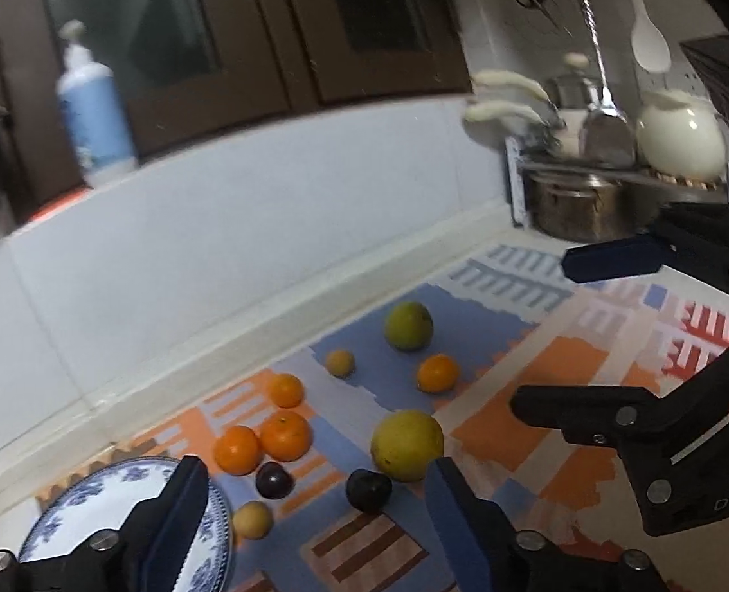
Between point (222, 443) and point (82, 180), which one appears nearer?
point (222, 443)

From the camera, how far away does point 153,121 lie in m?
0.373

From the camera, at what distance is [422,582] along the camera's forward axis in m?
0.178

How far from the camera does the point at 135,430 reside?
350mm

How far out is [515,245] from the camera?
597mm

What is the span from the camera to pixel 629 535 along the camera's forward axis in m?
0.168

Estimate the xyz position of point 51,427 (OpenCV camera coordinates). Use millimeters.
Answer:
(-324, 124, 298)

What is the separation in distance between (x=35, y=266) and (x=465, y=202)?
0.590 metres

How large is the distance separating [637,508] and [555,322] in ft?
0.776

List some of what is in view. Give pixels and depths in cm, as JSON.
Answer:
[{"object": "plum", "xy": [369, 490], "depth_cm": 22.5}]

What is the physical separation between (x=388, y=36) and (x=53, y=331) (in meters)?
0.617

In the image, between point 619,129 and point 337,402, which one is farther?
point 619,129

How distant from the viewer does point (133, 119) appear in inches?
14.10

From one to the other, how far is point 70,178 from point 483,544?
0.463m

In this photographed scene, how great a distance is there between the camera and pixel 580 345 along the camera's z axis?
0.351 metres

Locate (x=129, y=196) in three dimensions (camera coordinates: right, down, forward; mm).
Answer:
(-217, -104, 320)

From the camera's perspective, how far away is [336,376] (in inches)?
14.79

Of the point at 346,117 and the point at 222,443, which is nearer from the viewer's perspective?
the point at 222,443
